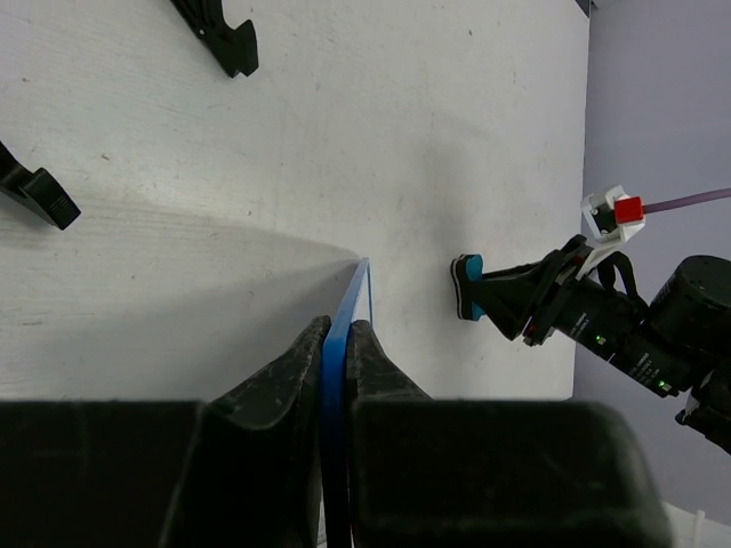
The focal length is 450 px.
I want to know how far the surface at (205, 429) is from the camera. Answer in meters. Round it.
Looks like 0.04 m.
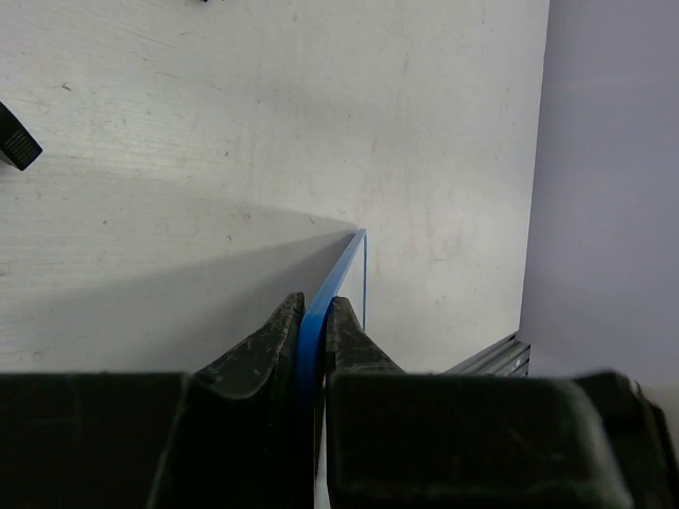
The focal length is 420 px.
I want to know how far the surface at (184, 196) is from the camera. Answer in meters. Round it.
Looks like 0.25 m.
